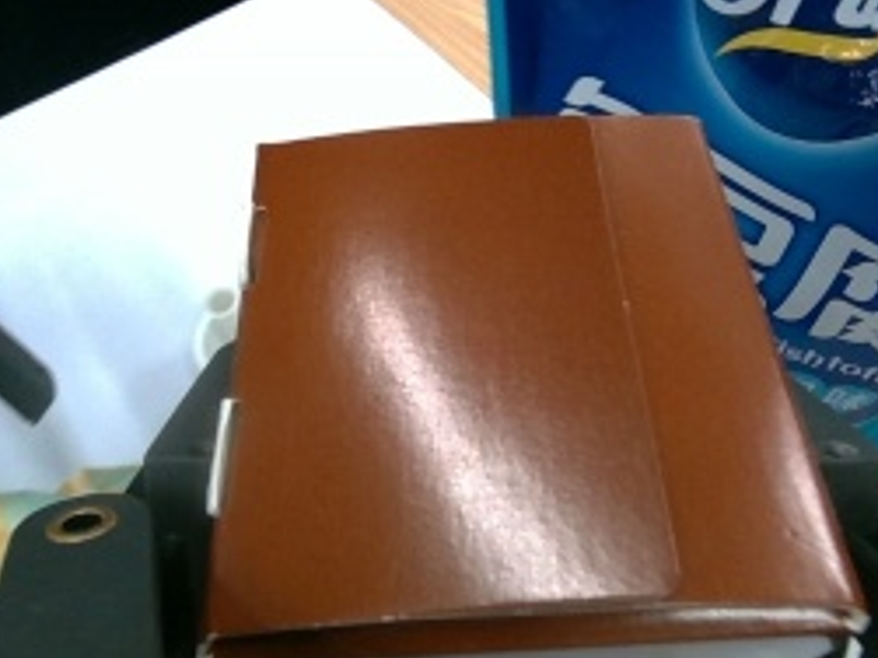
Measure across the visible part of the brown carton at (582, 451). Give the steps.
Physical size ≈ 5.9 cm
Endpoints: (215, 451), (813, 451)
Size in pixels = 813 - 215 = 598 px
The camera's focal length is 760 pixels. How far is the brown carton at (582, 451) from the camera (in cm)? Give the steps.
Distance from the camera = focal length * physical size / size in pixels = 760 * 5.9 / 598 = 7.5 cm
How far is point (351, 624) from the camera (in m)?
0.067
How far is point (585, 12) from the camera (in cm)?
19.9
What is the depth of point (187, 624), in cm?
7.6
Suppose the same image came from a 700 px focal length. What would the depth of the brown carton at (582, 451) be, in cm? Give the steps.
Distance from the camera = focal length * physical size / size in pixels = 700 * 5.9 / 598 = 6.9 cm
